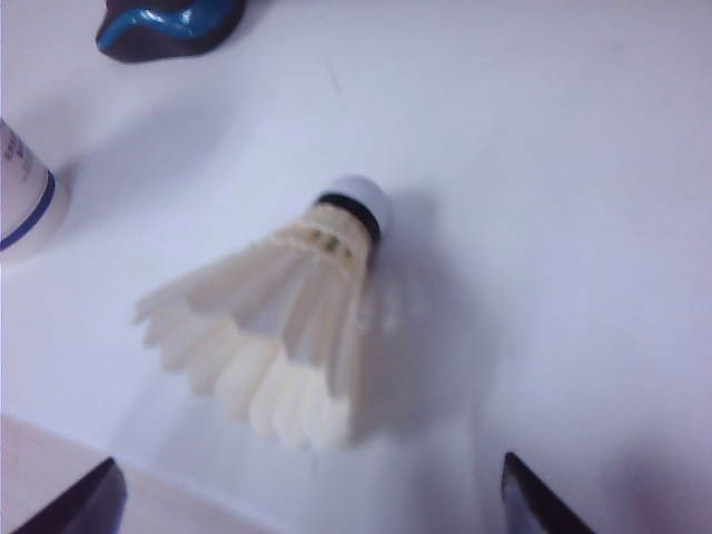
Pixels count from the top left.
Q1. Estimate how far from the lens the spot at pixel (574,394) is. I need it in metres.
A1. Roughly 0.138 m

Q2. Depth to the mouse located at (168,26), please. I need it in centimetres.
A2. Roughly 28.2 cm

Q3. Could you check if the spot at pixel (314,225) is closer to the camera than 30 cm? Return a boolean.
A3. True

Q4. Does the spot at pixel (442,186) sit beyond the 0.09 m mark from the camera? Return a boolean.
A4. True

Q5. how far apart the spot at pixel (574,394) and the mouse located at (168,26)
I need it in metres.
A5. Roughly 0.276 m

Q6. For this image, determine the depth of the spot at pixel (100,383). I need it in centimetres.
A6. Roughly 19.2 cm

